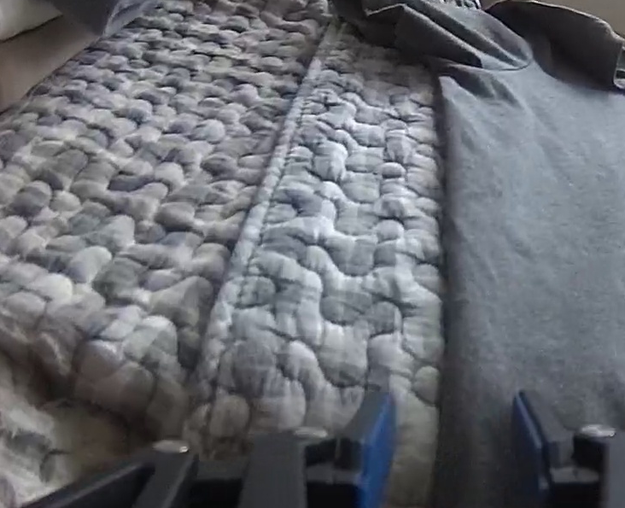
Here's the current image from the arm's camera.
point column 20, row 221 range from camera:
25.3 centimetres
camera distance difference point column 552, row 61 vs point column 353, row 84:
10.1 centimetres
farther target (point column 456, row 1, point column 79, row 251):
Point column 456, row 1
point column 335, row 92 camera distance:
36.4 centimetres
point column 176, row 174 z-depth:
29.5 centimetres
